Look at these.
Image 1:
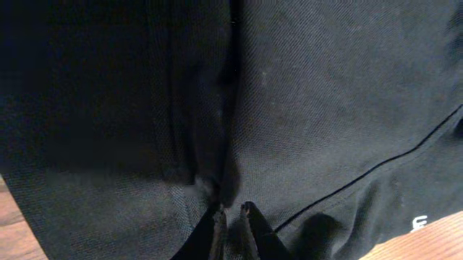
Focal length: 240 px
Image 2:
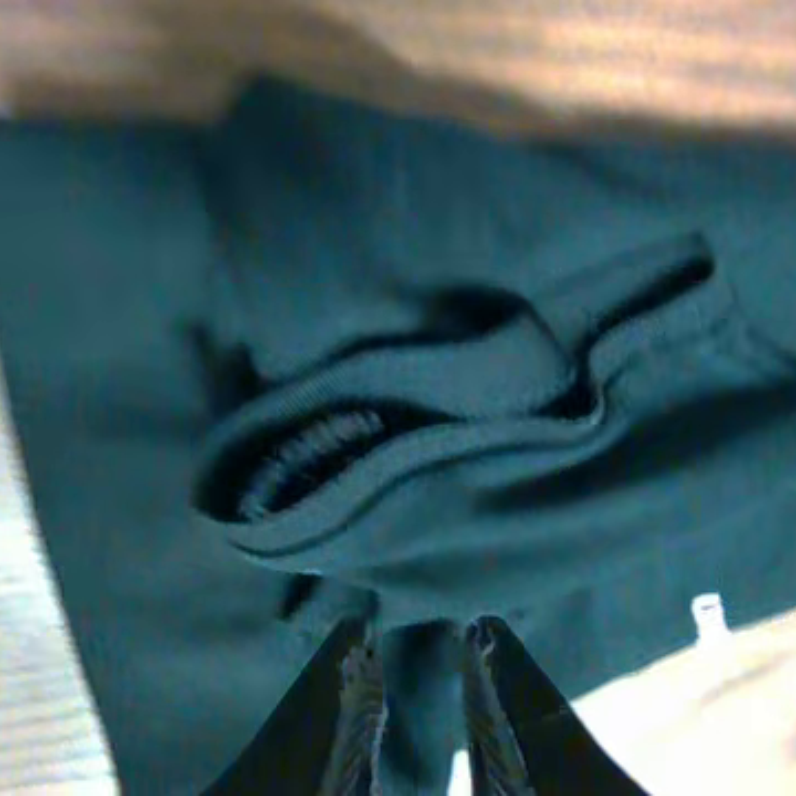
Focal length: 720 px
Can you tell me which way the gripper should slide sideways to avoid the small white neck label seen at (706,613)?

left

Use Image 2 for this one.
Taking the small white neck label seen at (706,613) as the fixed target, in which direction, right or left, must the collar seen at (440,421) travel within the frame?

right

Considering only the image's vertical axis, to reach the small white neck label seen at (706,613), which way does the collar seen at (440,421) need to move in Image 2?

down

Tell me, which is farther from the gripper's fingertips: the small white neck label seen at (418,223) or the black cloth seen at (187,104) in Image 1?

small white neck label

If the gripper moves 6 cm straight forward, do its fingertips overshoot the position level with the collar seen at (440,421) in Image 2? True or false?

False

